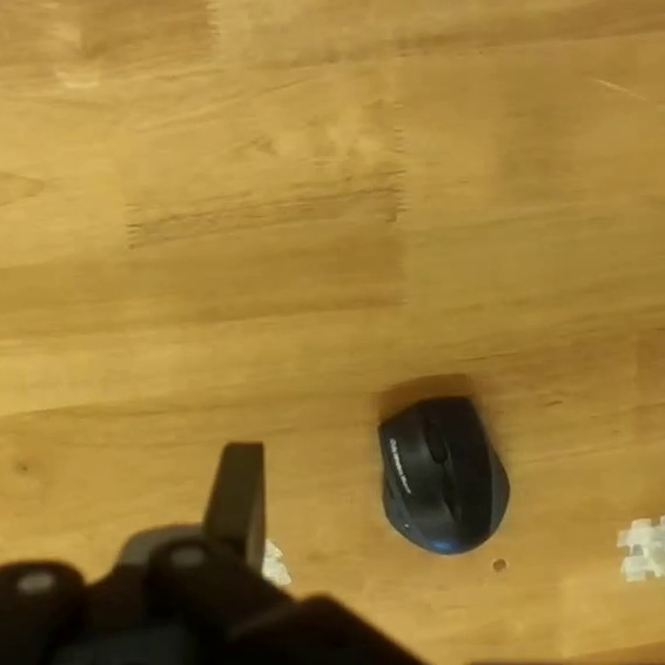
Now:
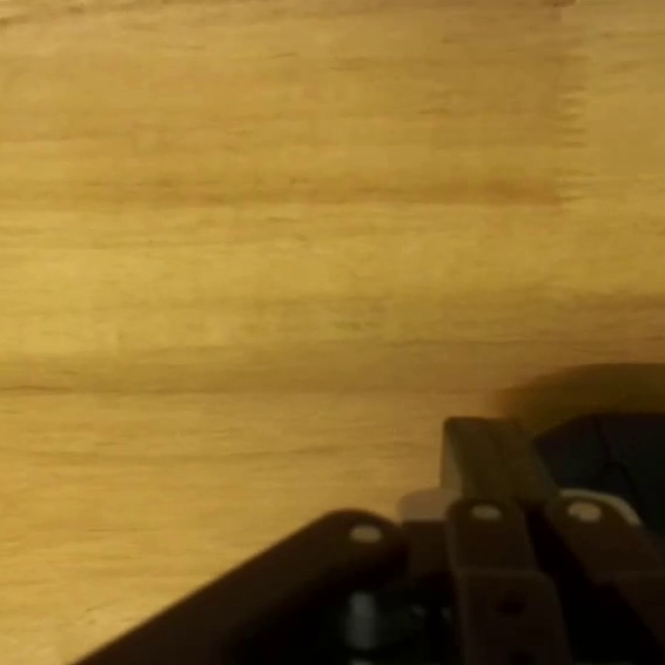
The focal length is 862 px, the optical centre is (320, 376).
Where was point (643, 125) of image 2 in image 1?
[432, 269]
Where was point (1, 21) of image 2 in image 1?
[130, 246]
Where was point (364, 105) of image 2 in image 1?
[303, 270]
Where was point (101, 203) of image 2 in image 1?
[179, 323]
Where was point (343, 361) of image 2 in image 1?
[300, 386]
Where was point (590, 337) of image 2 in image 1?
[417, 364]
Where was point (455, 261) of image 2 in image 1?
[351, 335]
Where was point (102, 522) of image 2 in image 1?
[181, 475]
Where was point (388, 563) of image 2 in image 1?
on the gripper
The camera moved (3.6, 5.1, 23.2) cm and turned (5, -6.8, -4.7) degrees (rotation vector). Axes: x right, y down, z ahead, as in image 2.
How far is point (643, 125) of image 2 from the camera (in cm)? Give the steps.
Match in image 1: (432, 269)
Lens distortion: small
Without the rotation = (432, 269) rotated by (-5, 6.8, 4.7) degrees = (543, 357)
Parallax in y = 357 - 125 = 232 px
Pixels from centre = 357 - 376 = -19 px
Depth = (focal length * move down - pixels from centre * move ahead) / parallax = (862 * 5.1 - (-19) * 23.2) / 232 = (4396.2 - (-440.8)) / 232 = 4837 / 232 = 20.8 cm
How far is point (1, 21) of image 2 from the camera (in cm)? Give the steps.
Match in image 1: (130, 246)
Lens distortion: small
Without the rotation = (130, 246) rotated by (-5, 6.8, 4.7) degrees = (244, 313)
Parallax in y = 313 - 21 = 292 px
Pixels from centre = 313 - 376 = -63 px
Depth = (focal length * move down - pixels from centre * move ahead) / parallax = (862 * 5.1 - (-63) * 23.2) / 292 = (4396.2 - (-1461.6)) / 292 = 5857.8 / 292 = 20.1 cm
